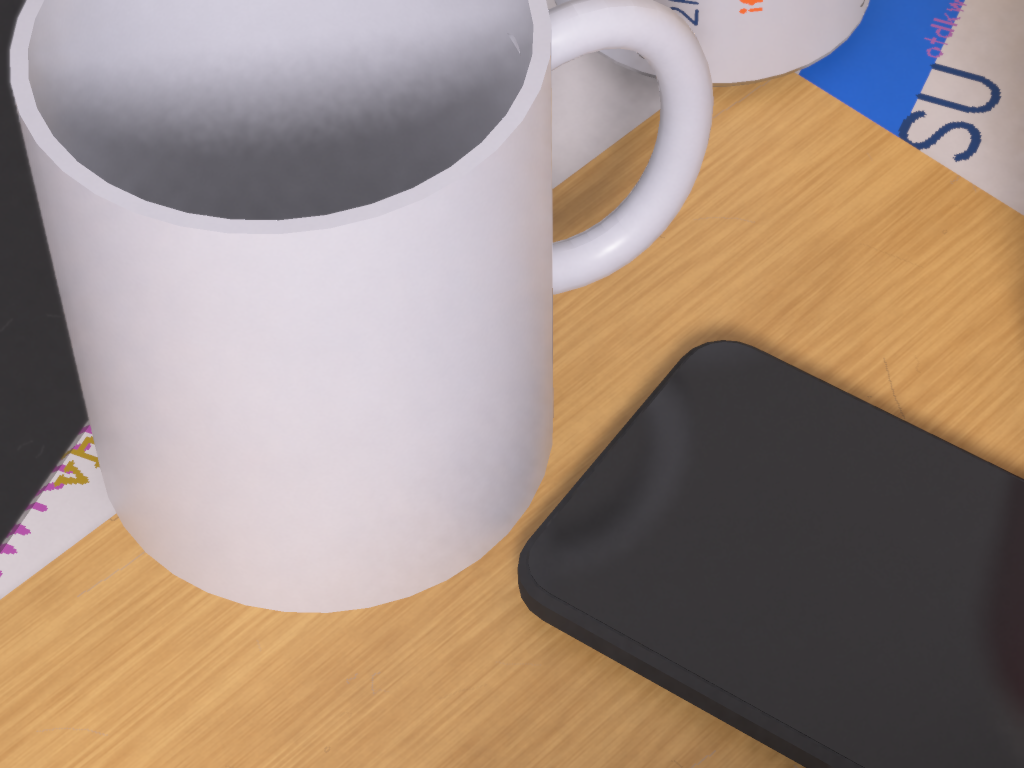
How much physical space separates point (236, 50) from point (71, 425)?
3.967 ft

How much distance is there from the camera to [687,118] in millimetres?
466

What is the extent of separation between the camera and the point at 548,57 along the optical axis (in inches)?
16.26

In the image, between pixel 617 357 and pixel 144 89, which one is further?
pixel 617 357

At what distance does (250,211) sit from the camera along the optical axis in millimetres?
506

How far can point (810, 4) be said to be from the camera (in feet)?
1.772

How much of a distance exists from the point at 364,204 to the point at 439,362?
3.60 inches

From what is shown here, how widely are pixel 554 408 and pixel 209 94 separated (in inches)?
3.63

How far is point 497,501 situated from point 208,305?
0.087 metres

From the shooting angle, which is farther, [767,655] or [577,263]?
[577,263]

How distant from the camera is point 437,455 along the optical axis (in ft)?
1.452

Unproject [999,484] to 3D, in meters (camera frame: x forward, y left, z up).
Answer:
(0.474, -0.093, -0.019)

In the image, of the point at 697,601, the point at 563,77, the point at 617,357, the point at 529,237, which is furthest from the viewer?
the point at 563,77

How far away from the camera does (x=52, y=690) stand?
458 mm

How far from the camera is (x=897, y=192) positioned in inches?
21.08

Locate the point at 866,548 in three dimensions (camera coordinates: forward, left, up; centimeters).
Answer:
(46.5, -6.6, -3.1)

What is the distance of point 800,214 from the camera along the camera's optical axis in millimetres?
532
